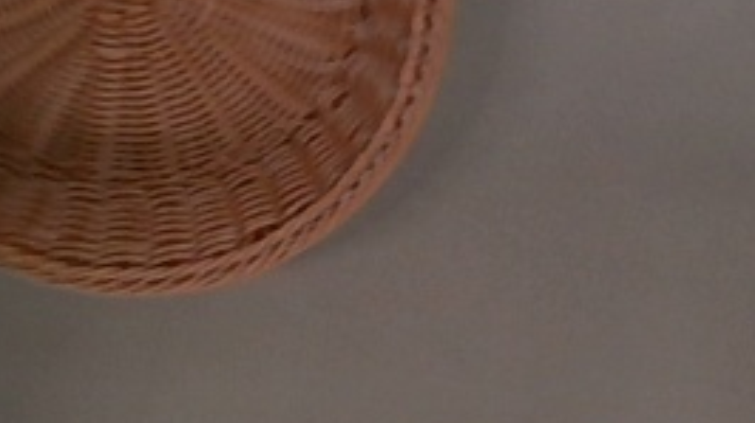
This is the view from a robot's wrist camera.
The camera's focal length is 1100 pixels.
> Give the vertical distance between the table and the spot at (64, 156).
approx. 0.017 metres
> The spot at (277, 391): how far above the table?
approx. 0.000 metres
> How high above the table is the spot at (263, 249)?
approx. 0.057 metres
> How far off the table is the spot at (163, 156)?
approx. 0.015 metres
